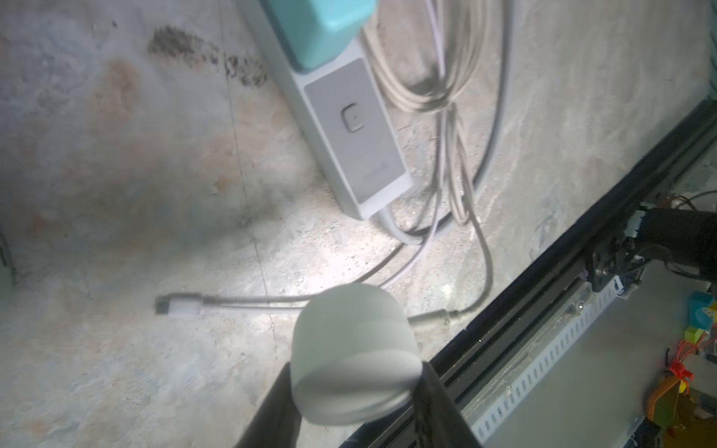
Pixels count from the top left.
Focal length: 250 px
**Question:** Work out which of the surface at column 648, row 170 and the surface at column 56, row 107 is closer to the camera.
a: the surface at column 56, row 107
b: the surface at column 648, row 170
**Answer:** a: the surface at column 56, row 107

**Question:** what is distance of the surface at column 347, row 435 to the camera
a: 0.216 metres
b: 0.369 metres
c: 0.127 metres
d: 0.074 metres
**Answer:** a: 0.216 metres

**Question:** Depth reading at the surface at column 340, row 142?
a: 0.076 metres
b: 0.041 metres
c: 0.260 metres
d: 0.141 metres
**Answer:** d: 0.141 metres

**Question:** Tell which is farther away: the surface at column 635, row 40 or the surface at column 266, row 155.
a: the surface at column 266, row 155
b: the surface at column 635, row 40
**Answer:** b: the surface at column 635, row 40

